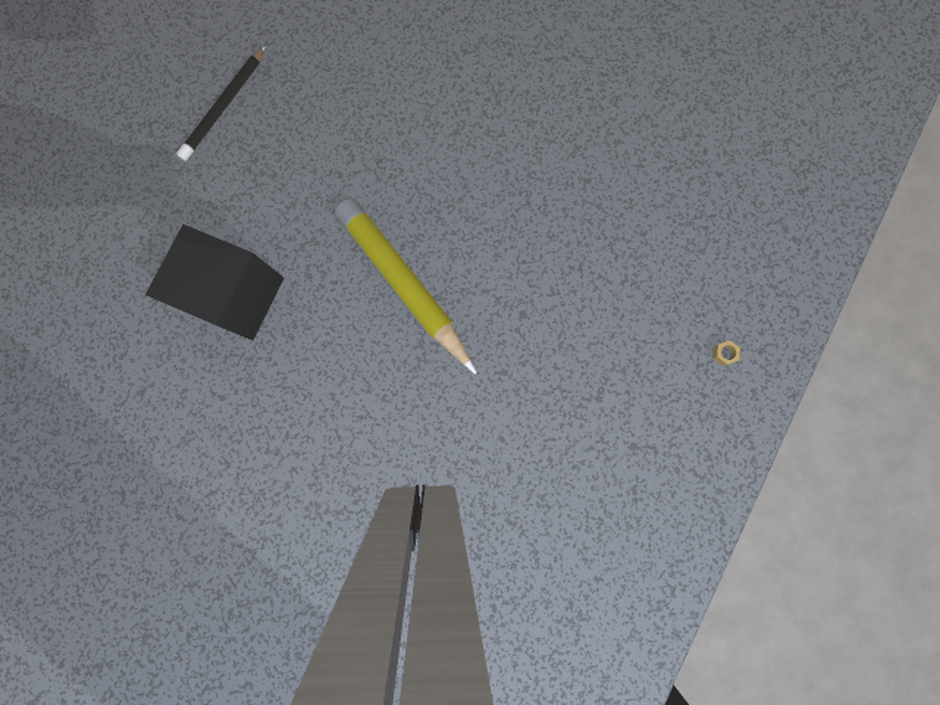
Distance from the claw tips to the nut is estimated at 255 millimetres.
In the wrist camera image, the vertical offset of the cube from the gripper's pointing line is 8 millimetres up.
Aligning the fingers with the marker at (401, 278), as seen in the wrist camera, takes a vertical move of 4 millimetres up.
Looking down the gripper's axis, the fingertips are behind the pencil at (219, 106) by 278 millimetres.
The marker at (401, 278) lies to the gripper's left.
